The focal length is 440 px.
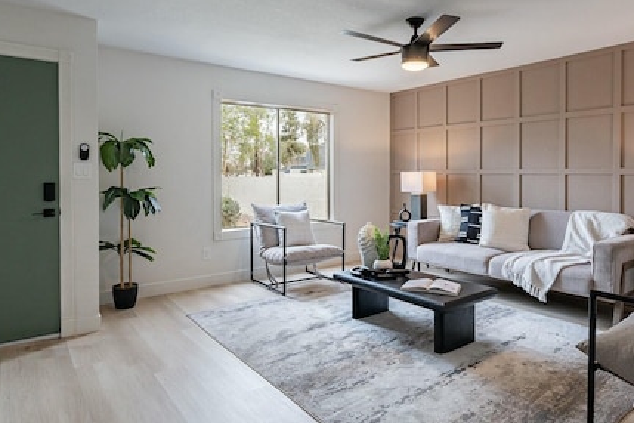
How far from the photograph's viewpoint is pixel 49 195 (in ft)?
11.1

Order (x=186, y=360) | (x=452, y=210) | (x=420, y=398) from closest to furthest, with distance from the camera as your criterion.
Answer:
1. (x=420, y=398)
2. (x=186, y=360)
3. (x=452, y=210)

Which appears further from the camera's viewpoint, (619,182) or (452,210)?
(452,210)

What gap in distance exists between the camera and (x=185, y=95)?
15.2 feet

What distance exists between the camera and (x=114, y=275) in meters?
4.39

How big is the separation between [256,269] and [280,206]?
81cm

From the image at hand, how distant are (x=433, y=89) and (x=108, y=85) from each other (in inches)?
152

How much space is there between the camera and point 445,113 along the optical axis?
18.2 ft

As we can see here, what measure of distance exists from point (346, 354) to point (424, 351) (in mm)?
538

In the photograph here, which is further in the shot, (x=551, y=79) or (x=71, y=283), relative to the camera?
(x=551, y=79)

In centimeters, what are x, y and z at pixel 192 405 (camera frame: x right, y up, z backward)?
(-65, -103, -246)

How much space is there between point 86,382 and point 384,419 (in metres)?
1.77

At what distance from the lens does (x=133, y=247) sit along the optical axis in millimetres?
4268

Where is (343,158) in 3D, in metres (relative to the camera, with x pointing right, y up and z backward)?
(0.38, 0.74, -5.97)

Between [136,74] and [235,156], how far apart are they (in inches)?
52.6

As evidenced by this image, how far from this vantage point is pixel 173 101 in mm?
4580

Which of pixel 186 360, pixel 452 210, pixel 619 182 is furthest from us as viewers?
pixel 452 210

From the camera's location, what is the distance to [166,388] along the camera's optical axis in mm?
2657

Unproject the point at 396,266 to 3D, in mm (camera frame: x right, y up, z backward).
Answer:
(680, -455, -3684)

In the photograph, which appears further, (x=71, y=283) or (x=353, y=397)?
(x=71, y=283)

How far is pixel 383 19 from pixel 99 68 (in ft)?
8.89

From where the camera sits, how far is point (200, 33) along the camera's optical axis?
373cm

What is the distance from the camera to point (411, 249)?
503cm
